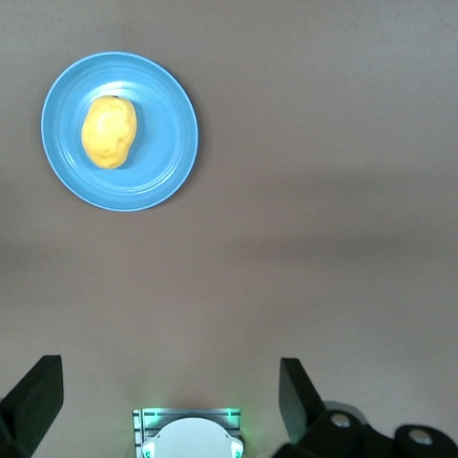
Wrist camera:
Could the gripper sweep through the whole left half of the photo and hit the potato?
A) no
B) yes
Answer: B)
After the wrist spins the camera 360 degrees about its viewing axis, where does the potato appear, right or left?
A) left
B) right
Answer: A)
